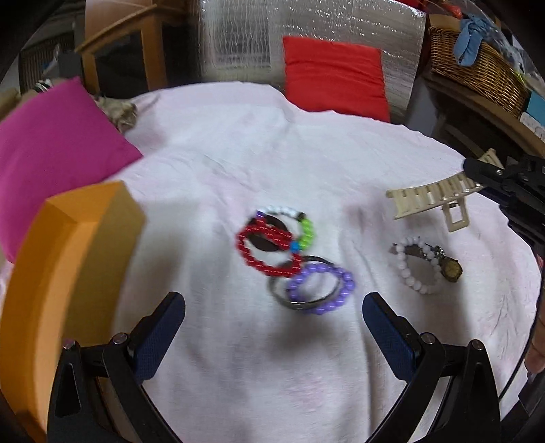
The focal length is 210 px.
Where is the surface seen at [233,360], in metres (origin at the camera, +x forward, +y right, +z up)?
(0.136, -0.029, -0.095)

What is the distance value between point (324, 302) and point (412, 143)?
1.670 ft

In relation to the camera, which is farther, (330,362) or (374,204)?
(374,204)

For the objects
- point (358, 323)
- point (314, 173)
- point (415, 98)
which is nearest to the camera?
point (358, 323)

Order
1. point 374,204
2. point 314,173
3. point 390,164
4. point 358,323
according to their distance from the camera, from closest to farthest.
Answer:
point 358,323 < point 374,204 < point 314,173 < point 390,164

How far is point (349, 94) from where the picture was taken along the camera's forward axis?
0.573 m

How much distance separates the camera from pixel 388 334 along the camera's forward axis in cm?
7.4

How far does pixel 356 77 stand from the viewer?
1.837ft

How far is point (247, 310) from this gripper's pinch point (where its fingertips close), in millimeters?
49

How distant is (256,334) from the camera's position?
5.95 inches

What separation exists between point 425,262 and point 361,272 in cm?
8.7

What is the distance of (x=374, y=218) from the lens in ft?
0.740

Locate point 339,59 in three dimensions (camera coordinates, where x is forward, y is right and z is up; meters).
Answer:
(0.552, 0.253, 0.657)

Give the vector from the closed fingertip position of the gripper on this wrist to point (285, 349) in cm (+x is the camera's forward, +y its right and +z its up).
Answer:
(1.3, 1.1, -5.4)

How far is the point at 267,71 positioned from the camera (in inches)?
27.88

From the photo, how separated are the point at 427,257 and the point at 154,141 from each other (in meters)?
0.580

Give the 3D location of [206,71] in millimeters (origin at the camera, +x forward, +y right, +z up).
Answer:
(705, -295, 737)

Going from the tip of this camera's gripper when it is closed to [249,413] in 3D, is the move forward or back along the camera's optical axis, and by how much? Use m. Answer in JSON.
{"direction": "back", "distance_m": 0.022}

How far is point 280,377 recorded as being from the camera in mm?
129

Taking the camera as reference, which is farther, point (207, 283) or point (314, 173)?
point (314, 173)

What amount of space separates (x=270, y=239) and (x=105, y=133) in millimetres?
416

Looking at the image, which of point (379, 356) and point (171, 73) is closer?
point (379, 356)

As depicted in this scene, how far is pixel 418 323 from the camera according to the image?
0.147 meters

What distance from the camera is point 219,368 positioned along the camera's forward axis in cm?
13.1

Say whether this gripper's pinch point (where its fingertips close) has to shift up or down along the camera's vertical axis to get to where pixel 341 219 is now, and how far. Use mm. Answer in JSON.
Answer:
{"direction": "up", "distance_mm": 51}

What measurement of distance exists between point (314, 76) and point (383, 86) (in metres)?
0.289

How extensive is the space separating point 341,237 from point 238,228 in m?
0.109
